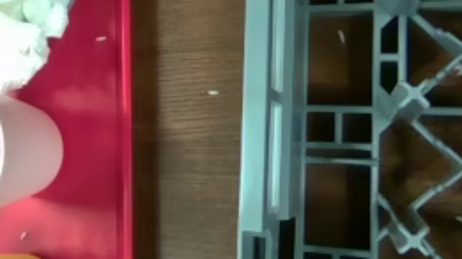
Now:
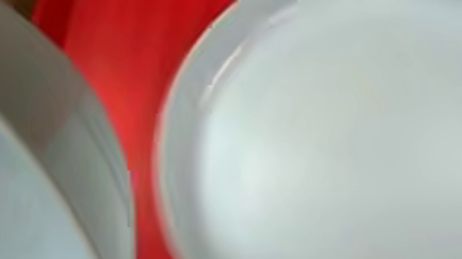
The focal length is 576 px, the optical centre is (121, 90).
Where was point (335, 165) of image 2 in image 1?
out of view
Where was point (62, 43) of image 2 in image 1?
out of view
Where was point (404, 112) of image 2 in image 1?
out of view
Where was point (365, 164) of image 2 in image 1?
out of view
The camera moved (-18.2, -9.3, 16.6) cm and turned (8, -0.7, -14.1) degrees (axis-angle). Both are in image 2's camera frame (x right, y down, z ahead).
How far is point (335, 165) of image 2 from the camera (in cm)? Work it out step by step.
Match in image 1: out of view, so can't triangulate
Depth ~ 25.7 cm
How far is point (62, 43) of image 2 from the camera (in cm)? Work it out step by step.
Match in image 1: out of view, so can't triangulate
Depth ~ 33.3 cm
